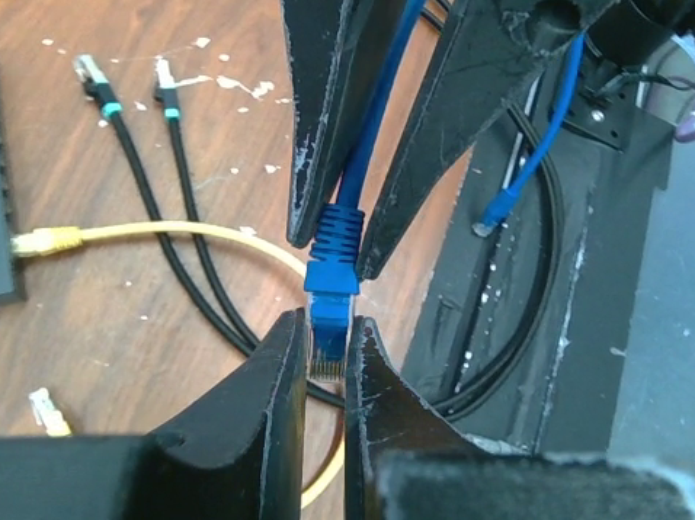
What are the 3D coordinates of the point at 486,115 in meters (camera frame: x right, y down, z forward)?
(0.024, -0.025, 0.096)

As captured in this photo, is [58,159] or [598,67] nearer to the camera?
[58,159]

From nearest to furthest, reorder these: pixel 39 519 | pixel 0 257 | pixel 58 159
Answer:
1. pixel 39 519
2. pixel 0 257
3. pixel 58 159

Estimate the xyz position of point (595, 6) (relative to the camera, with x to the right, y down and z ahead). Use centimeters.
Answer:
(3.4, -3.5, 7.5)

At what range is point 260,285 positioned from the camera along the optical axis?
350mm

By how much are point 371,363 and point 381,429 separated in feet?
0.094

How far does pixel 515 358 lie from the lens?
0.368 meters

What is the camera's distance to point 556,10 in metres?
0.079

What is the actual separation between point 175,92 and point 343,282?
0.272 m

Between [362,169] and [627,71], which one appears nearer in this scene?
[362,169]

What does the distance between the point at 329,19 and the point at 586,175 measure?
0.382 meters

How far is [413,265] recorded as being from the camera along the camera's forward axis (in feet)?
1.245

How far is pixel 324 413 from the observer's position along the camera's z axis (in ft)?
1.113

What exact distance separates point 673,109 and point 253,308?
1.275ft

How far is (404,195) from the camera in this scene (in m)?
0.115

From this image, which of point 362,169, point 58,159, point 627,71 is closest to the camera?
point 362,169

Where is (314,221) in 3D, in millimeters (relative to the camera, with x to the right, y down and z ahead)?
(-8, -9, 135)

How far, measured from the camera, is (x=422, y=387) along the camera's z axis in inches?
14.13

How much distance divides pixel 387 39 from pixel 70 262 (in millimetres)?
270

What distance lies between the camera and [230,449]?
67 millimetres

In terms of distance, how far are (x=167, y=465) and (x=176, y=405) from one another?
0.300m

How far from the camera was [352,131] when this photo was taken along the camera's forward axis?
0.408 ft

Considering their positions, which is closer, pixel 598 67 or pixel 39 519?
pixel 39 519
